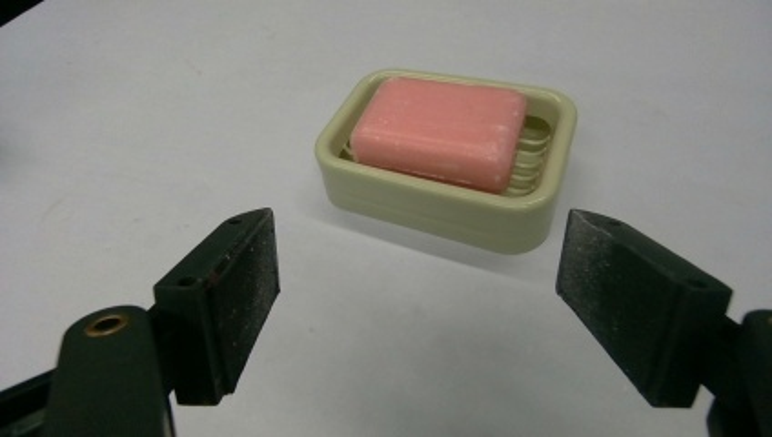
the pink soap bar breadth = 73 mm
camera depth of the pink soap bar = 180 mm
